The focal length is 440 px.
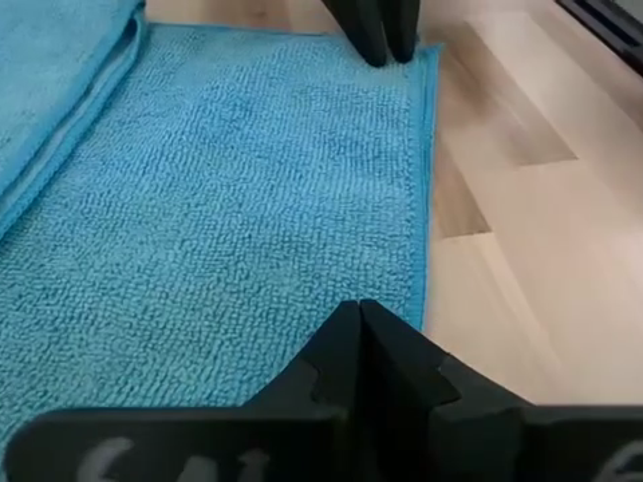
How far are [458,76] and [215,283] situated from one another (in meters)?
0.14

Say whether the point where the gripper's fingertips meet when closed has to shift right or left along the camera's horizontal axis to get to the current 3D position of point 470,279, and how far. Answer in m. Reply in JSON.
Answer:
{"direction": "right", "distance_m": 0.033}

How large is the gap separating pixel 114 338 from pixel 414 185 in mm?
100

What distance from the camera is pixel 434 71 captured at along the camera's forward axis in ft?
0.60

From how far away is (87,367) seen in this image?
10.4 cm

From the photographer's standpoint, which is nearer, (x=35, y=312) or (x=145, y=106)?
(x=35, y=312)

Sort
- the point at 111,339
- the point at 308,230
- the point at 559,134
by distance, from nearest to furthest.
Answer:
the point at 111,339 → the point at 308,230 → the point at 559,134

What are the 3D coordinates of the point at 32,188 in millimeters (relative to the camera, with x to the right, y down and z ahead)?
(-95, -17, 140)

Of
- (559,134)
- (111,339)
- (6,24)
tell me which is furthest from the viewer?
(6,24)

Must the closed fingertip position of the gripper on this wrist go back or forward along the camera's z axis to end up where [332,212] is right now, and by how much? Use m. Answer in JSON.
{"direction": "forward", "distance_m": 0.027}

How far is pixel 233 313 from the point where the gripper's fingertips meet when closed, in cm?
3.2

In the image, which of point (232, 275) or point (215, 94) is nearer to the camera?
point (232, 275)

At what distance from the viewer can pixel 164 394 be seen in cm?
10.1

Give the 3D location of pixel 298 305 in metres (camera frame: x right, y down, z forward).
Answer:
(-0.006, 0.017, 0.116)

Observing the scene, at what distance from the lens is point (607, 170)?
14.9cm

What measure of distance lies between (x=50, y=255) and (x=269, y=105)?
3.67 inches

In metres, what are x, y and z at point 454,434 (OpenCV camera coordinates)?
(0.015, 0.022, 0.050)

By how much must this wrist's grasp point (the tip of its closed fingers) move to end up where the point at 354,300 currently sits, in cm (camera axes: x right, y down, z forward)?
(0.0, -0.4, 0.7)

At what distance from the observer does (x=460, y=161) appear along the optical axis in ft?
0.50

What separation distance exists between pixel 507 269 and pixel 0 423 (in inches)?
5.22

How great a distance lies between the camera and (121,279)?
120mm

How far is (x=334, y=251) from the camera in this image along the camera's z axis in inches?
5.00

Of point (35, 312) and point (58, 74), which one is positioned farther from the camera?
point (58, 74)

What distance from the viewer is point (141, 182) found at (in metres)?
0.14

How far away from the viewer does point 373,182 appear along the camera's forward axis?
0.14 m

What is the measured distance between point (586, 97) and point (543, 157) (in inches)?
1.82

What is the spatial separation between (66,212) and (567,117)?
182 mm
